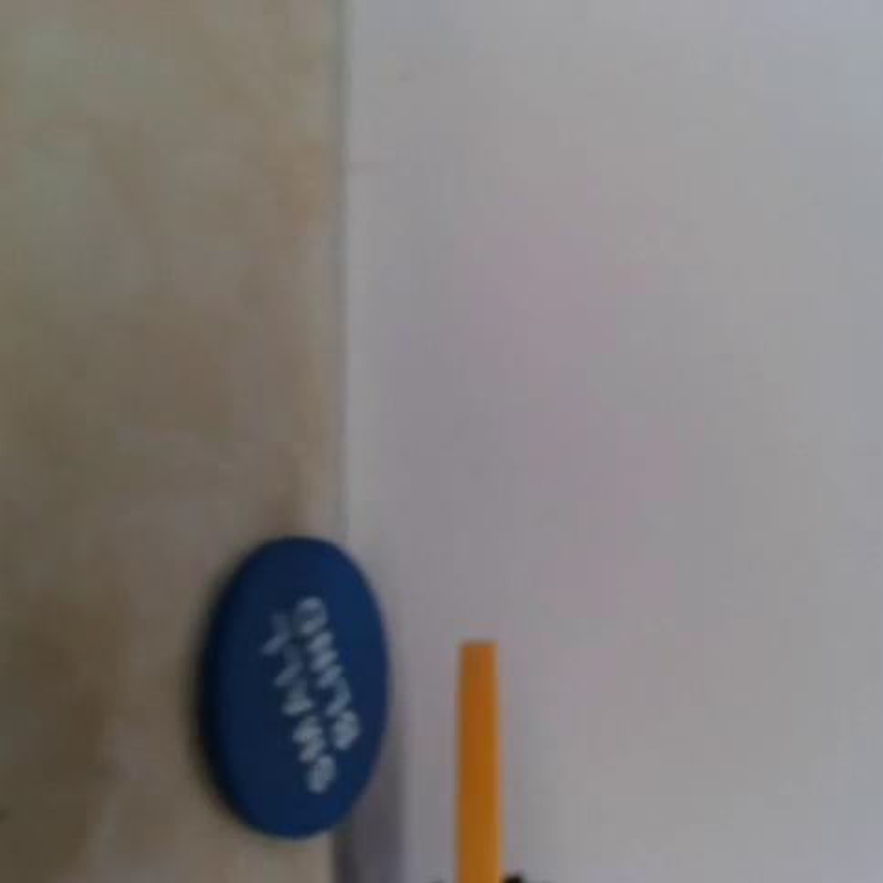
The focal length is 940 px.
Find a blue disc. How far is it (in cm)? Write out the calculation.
Pixel: (295, 661)
Endpoints: (294, 539), (294, 837)
Span in pixels = 837 - 539 = 298 px
Actual span ≈ 4.7 cm
Depth = focal length · actual span / span in pixels = 940 · 4.7 / 298 = 14.8 cm
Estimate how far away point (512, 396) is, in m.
0.18
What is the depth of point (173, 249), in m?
0.13
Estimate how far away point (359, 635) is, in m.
0.16
